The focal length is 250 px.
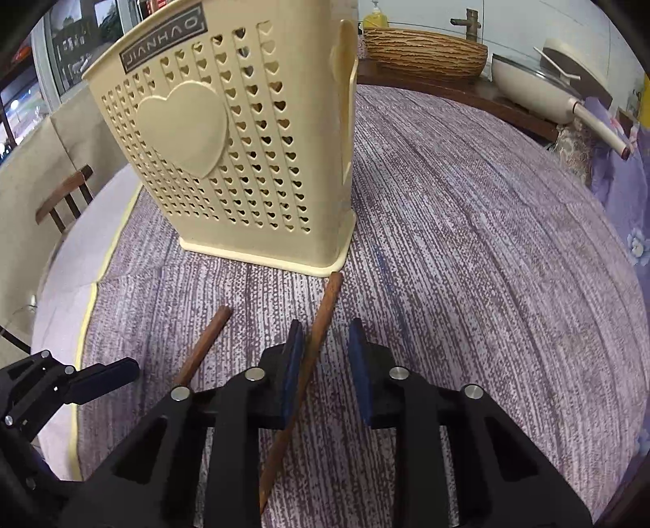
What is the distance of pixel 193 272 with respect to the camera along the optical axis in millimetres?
162

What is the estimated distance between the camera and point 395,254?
0.158 metres

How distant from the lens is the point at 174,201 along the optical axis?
5.35 inches

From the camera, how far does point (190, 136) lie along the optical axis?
87mm

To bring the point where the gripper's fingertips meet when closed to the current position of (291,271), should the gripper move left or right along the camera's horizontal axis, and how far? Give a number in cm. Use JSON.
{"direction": "left", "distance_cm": 2.2}

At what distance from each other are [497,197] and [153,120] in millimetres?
260

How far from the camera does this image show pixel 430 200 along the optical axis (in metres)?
0.183

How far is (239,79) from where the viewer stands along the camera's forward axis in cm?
6.3

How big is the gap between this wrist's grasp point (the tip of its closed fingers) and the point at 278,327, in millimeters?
27

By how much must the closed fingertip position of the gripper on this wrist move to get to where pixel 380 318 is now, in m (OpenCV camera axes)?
(0.029, -0.006, 0.002)

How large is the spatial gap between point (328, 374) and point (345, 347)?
1.7 centimetres

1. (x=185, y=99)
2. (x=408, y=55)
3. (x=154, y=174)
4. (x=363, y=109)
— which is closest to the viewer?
(x=185, y=99)

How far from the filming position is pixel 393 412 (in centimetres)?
6.3

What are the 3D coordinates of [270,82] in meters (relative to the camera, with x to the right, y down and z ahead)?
(-0.017, -0.058, 0.063)

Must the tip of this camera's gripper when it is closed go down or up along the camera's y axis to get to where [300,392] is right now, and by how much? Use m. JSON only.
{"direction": "down", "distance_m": 0.027}

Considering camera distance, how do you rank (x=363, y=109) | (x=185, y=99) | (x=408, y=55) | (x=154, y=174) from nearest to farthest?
(x=185, y=99)
(x=154, y=174)
(x=363, y=109)
(x=408, y=55)

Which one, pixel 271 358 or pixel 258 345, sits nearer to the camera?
pixel 271 358

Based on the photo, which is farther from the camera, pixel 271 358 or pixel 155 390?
pixel 155 390

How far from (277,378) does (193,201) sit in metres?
0.110

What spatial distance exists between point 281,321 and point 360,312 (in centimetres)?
4.4

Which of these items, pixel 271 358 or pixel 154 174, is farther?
pixel 154 174

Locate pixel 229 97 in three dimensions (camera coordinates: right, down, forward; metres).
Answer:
(-0.034, -0.059, 0.070)

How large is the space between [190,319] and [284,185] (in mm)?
104

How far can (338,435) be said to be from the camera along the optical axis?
9.7 cm

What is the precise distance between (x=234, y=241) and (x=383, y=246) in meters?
0.097

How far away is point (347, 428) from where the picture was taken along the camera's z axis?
0.325ft

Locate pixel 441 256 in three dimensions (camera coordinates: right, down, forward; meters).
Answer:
(0.077, -0.004, 0.153)
